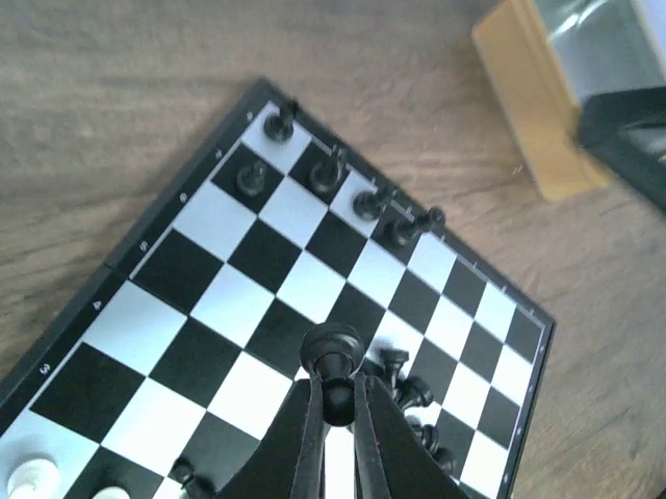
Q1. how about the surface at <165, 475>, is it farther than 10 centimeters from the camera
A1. yes

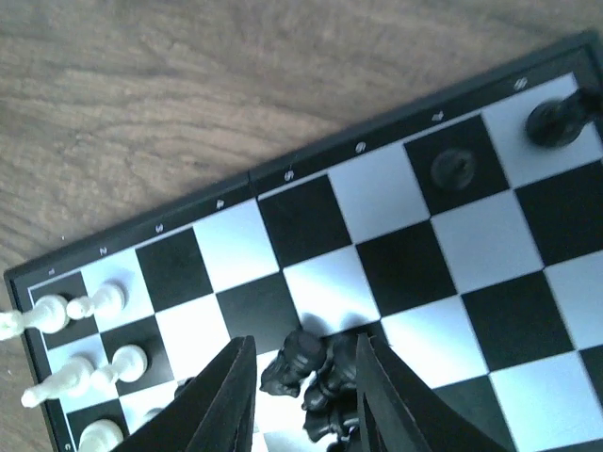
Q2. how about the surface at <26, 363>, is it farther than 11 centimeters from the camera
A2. yes

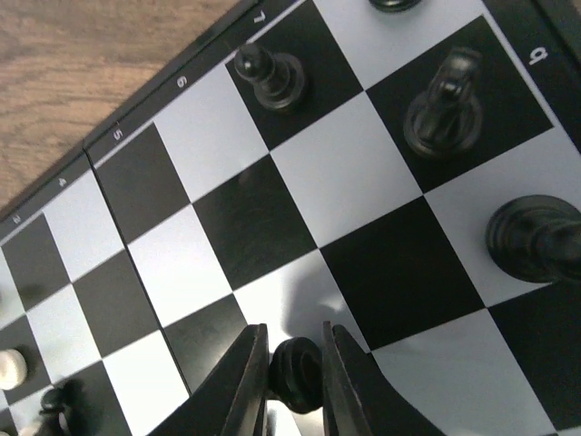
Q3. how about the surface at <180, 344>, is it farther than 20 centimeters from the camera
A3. no

